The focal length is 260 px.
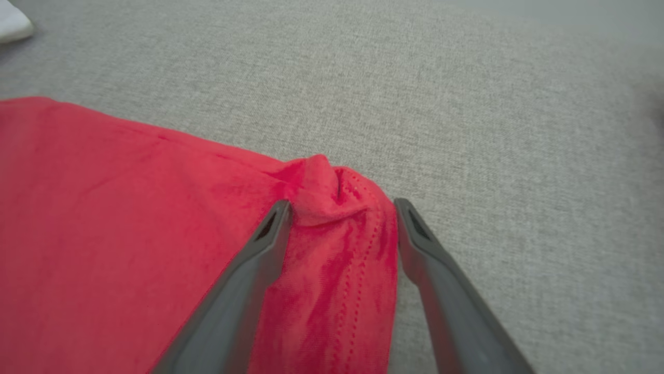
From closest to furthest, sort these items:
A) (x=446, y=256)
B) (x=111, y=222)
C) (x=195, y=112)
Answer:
1. (x=446, y=256)
2. (x=111, y=222)
3. (x=195, y=112)

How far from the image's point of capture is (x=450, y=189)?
11.0 cm

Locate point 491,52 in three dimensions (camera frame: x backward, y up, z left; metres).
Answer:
(-0.155, 0.082, -0.100)

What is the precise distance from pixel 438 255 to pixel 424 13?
0.179m

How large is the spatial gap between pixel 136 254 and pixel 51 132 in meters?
0.084

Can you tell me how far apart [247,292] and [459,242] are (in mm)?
79

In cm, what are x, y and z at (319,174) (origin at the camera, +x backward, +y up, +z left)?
(-10.1, 0.4, 0.4)

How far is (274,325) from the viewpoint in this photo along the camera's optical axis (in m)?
0.084

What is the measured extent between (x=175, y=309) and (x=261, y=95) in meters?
0.101

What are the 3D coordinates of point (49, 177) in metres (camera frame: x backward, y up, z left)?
(-0.105, 0.003, 0.122)

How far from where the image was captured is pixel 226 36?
0.155m

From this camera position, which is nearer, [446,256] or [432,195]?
[446,256]

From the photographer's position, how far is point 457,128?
12.5 cm

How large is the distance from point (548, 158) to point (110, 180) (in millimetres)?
199

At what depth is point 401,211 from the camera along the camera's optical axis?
9.5 centimetres

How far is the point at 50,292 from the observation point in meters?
0.084

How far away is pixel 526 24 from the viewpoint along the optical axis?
0.582 ft

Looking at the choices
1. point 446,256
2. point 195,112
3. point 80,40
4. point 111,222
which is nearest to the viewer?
point 446,256

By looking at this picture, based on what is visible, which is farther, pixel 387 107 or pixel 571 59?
pixel 571 59

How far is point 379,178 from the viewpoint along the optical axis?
111 millimetres

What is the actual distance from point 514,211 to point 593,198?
41 mm

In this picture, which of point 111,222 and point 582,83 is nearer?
point 111,222

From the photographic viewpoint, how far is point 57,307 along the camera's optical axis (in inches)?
3.23
